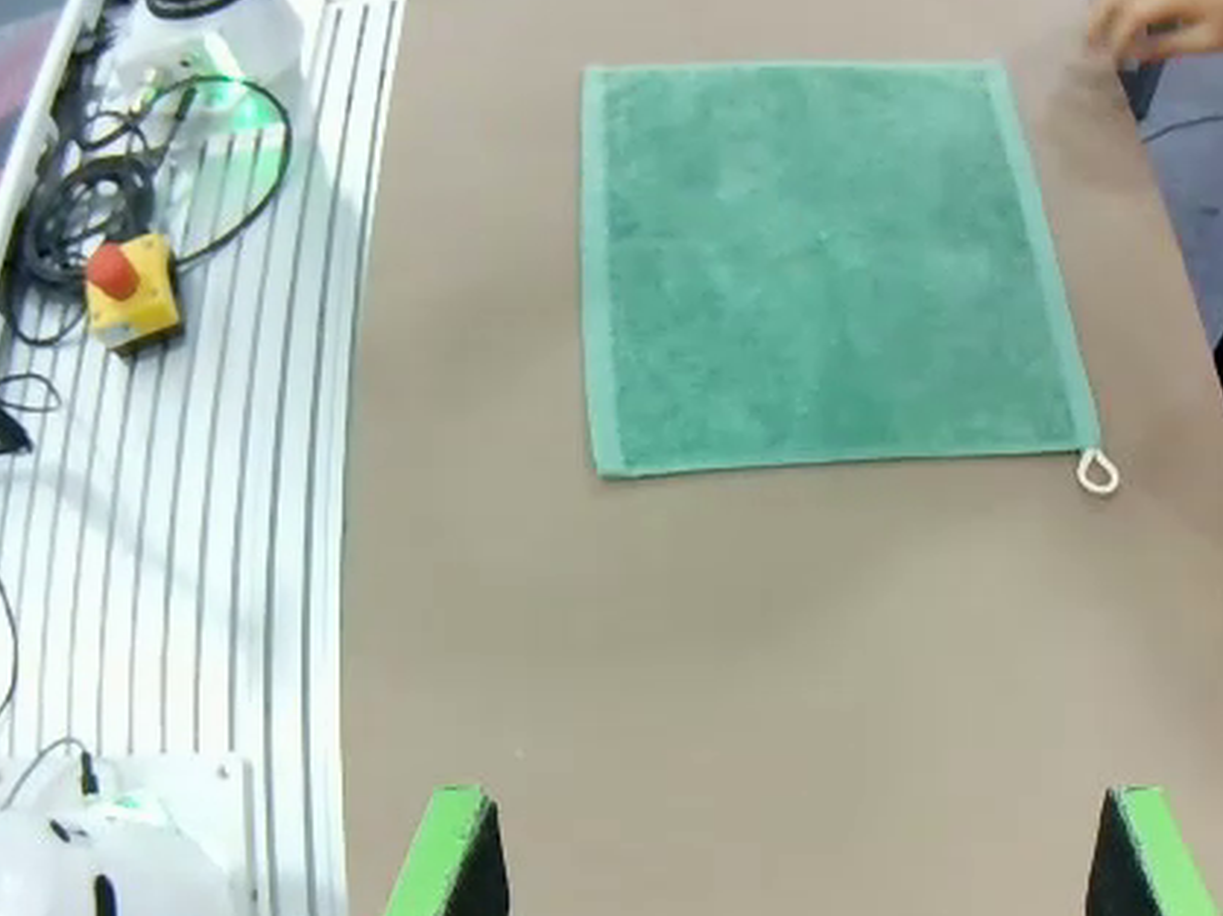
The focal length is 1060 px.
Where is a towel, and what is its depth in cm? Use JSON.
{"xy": [817, 250], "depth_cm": 72.1}
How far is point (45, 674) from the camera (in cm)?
70.7
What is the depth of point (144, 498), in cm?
76.3
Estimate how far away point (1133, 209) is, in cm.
76.3
